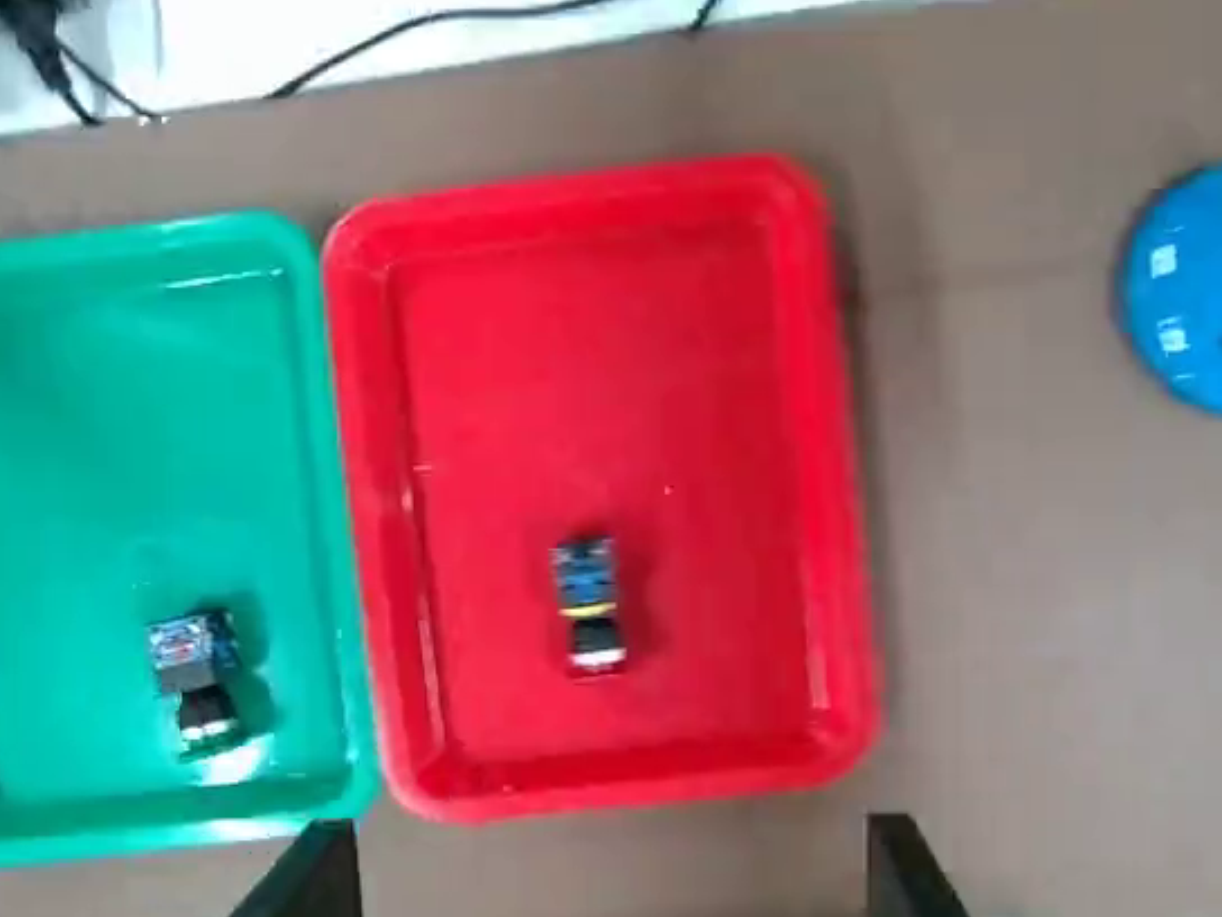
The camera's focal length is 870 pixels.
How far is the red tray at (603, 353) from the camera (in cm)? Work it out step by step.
True size ≈ 32.9 cm
Edge pixels: (569, 178), (638, 803)
Apparent size = √((638 − 569)² + (803 − 178)²) = 629 px
Depth = focal length × true size / apparent size = 870 × 32.9 / 629 = 45.5 cm
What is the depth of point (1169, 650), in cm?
48.0
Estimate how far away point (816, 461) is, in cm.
45.8
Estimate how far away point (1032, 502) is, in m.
0.48
